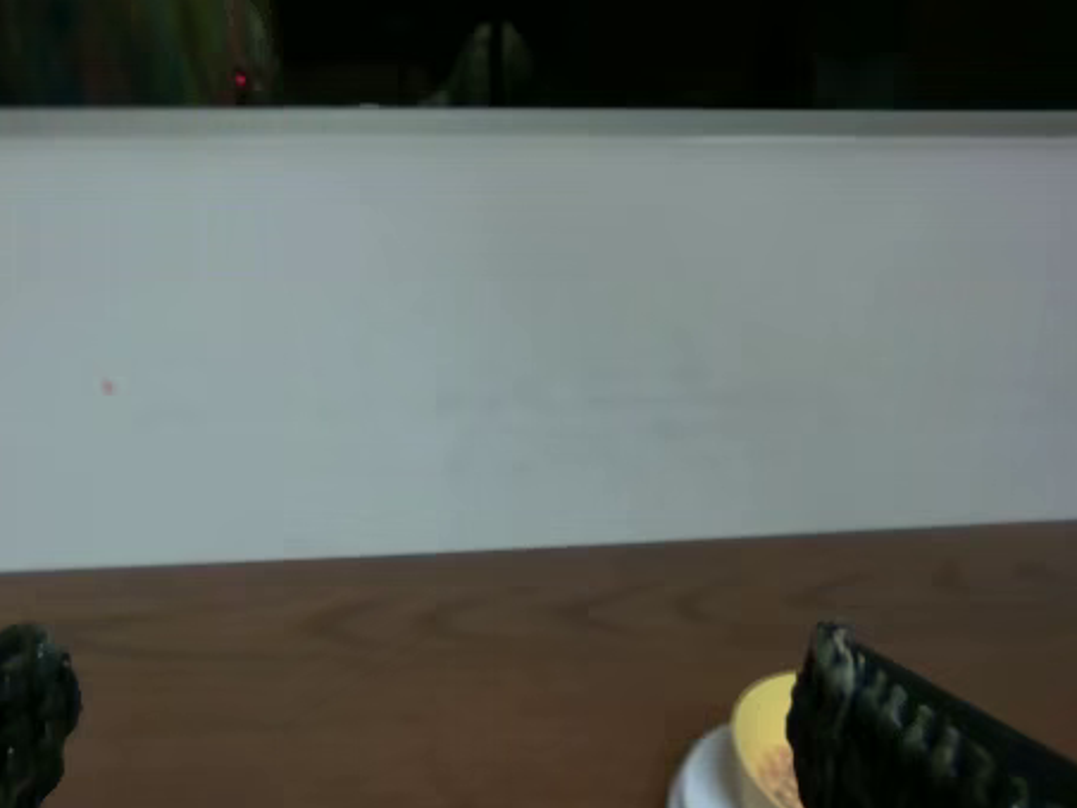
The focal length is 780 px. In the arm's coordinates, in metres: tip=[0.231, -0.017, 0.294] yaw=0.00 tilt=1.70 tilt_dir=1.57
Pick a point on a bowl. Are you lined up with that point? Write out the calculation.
Bowl: at (751, 730)
Where the gripper would land if lowered vertically: below the picture
Offset right in the picture ≈ 0.161 m
Offset up in the picture ≈ 0.243 m
Picture right, in the arm's axes = (cos(yaw), sin(yaw)) = (cos(0.00), sin(0.00)) = (1.000, 0.000)
Picture up, in the arm's axes = (-sin(yaw), cos(yaw)) = (0.000, 1.000)
Move = offset right * picture right + offset up * picture up = 0.161 * (1.000, 0.000) + 0.243 * (0.000, 1.000) = (0.161, 0.243) m
Target = tip + move = (0.231, -0.017) + (0.161, 0.243) = (0.392, 0.226) m
Length of the move = sqrt(0.161^2 + 0.243^2) = 0.291 m
Lined up (within 0.02 m)? 0.291 >= 0.02, so no
